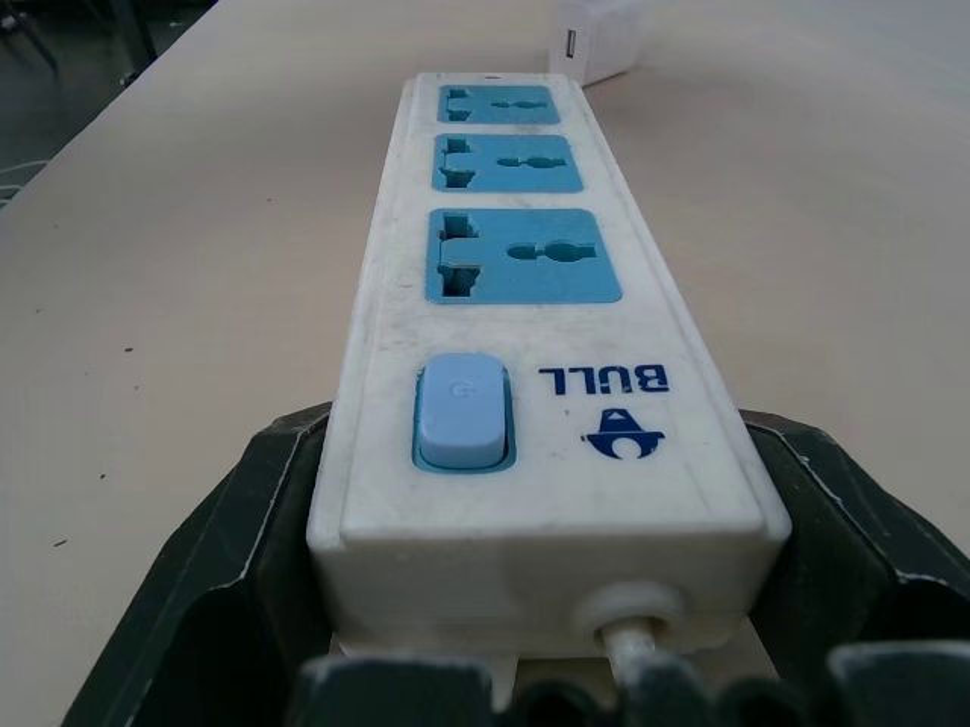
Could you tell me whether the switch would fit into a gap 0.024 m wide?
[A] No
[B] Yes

[B]

